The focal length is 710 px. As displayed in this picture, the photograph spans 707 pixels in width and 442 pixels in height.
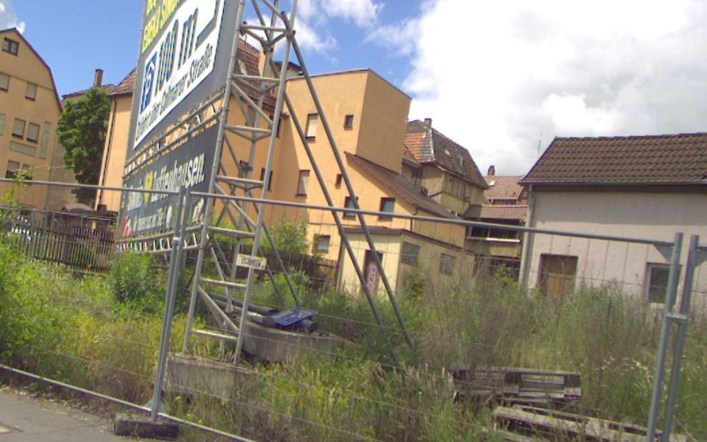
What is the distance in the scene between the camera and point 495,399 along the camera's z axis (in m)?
6.75

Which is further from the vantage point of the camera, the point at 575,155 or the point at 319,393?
the point at 575,155

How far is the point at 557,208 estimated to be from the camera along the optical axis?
20044mm

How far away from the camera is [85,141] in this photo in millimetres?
46648

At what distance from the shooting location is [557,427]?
209 inches

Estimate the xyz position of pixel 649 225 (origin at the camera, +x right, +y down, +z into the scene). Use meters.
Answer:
(7.01, 0.16, 18.68)

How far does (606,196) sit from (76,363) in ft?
51.8

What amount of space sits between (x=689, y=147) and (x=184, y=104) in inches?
591

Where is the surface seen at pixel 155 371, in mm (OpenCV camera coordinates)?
(-1863, 1365, 6437)

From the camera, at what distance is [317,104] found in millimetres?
7146

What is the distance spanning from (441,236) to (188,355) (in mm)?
27523

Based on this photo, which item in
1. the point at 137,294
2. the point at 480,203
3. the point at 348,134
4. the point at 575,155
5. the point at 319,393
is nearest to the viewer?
the point at 319,393

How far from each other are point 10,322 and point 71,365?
6.97 ft

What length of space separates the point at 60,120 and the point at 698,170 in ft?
135

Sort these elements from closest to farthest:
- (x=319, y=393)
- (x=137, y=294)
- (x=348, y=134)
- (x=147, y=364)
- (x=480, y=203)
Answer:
(x=319, y=393) < (x=147, y=364) < (x=137, y=294) < (x=348, y=134) < (x=480, y=203)

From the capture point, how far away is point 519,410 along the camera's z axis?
21.3 feet

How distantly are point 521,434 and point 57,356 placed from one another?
4.20 metres

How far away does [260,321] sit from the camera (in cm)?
804

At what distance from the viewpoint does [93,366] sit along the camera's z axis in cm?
623

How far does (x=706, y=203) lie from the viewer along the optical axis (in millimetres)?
18073

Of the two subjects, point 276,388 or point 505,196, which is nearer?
point 276,388

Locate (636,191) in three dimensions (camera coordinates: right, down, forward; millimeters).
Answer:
(6728, -655, 18797)

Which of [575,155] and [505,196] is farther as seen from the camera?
[505,196]
